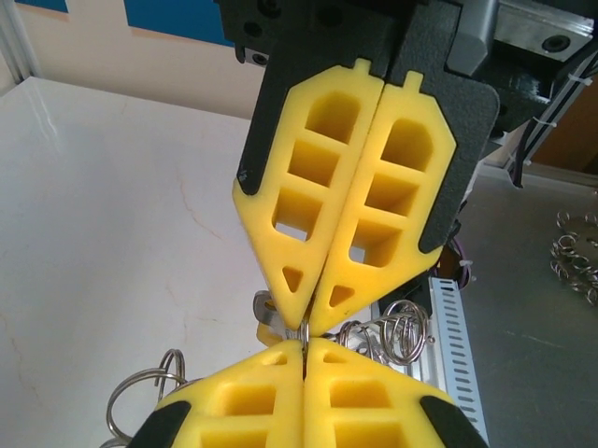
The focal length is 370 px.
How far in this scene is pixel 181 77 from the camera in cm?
72.7

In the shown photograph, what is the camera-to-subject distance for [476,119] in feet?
0.275

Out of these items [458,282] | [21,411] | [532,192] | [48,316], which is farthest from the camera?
[532,192]

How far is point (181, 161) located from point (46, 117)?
273mm

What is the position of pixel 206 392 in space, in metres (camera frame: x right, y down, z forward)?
(-0.017, 0.031, 0.067)

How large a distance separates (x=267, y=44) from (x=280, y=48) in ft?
0.100

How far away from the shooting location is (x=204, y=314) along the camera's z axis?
1.470ft

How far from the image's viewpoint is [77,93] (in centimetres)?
72.3

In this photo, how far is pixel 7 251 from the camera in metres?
0.467

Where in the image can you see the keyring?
[392, 331]

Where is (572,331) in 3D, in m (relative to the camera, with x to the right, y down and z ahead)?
(0.381, 0.151, 0.507)

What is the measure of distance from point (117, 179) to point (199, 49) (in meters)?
0.295

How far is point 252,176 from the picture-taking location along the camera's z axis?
87 millimetres

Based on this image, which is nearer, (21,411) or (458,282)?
(21,411)

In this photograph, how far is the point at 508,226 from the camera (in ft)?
2.099

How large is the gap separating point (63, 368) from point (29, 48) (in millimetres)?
670

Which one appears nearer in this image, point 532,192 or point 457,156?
point 457,156

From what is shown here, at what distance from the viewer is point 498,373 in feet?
1.482
